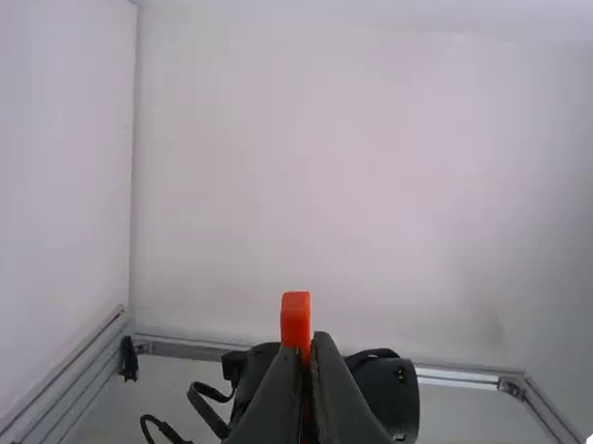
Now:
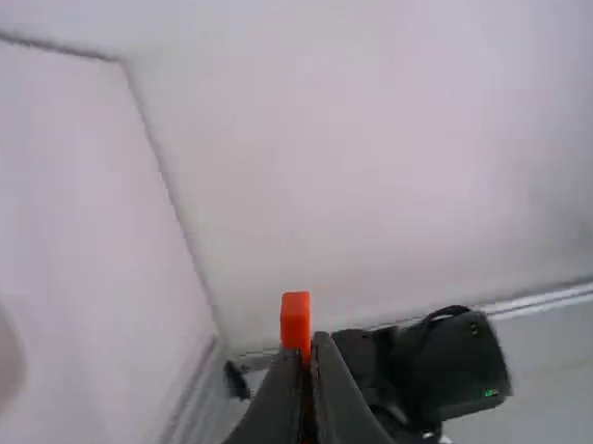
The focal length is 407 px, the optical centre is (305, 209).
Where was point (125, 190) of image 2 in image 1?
[91, 130]
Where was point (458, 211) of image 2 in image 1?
[398, 270]
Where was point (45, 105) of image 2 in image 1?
[46, 14]
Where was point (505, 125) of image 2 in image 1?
[465, 209]
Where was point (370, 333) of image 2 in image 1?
hidden
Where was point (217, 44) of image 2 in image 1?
[238, 29]
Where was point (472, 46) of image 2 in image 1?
[462, 129]
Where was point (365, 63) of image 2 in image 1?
[366, 105]
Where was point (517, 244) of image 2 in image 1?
[437, 318]
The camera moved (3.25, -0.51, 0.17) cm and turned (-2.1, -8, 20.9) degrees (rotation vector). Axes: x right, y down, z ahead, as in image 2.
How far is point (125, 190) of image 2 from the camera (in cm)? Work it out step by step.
Match in image 1: (91, 130)
Lens distortion: small
Corrected for the turn = (91, 130) rotated by (2.1, 8, -20.9) degrees = (142, 187)
Disparity in x = 142 - 125 = 17 px
Pixels from centre = 142 - 305 = -163 px
Depth = (focal length × move right - pixels from centre × move ahead) / disparity = (407 × 3.25 - (-163) × 0.17) / 17 = (1322.75 - (-27.71)) / 17 = 1350.46 / 17 = 79.4 cm
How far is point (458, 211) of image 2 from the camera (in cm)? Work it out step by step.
Match in image 1: (398, 270)
Lens distortion: small
Corrected for the turn = (398, 270) rotated by (2.1, 8, -20.9) degrees = (472, 208)
Disparity in x = 472 - 458 = 14 px
Pixels from centre = 472 - 305 = 167 px
Depth = (focal length × move right - pixels from centre × move ahead) / disparity = (407 × 3.25 - 167 × 0.17) / 14 = (1322.75 - 28.39) / 14 = 1294.36 / 14 = 92.5 cm
